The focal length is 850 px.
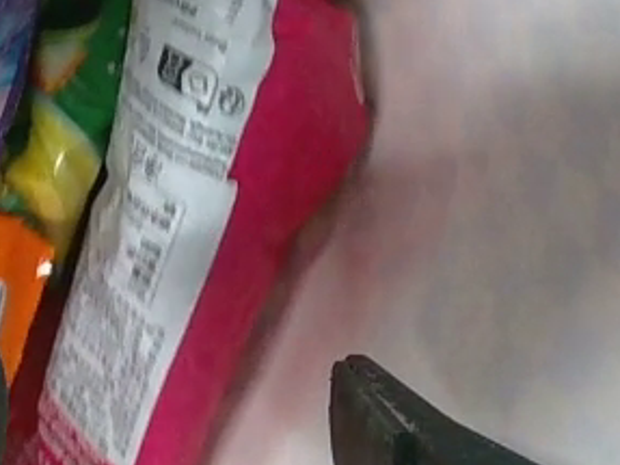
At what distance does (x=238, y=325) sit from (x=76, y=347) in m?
0.047

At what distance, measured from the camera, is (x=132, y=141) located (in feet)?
0.679

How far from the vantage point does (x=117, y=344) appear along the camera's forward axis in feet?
0.718

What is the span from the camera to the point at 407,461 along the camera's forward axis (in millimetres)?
102

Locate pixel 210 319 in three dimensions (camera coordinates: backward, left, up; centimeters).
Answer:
(-21.5, 2.6, -2.2)

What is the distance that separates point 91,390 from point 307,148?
8.7cm

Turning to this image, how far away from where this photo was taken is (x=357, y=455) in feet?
0.428

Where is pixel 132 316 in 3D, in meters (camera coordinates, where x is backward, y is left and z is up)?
(-0.216, 0.046, -0.022)

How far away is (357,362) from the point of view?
0.471 ft

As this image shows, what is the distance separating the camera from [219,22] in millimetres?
196

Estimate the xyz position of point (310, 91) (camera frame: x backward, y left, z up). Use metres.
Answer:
(-0.207, 0.001, 0.033)

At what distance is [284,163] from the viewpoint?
8.23 inches

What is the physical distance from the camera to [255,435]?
0.802 feet

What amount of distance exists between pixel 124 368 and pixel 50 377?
35mm

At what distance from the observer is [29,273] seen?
23.6cm

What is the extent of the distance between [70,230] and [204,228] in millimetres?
56
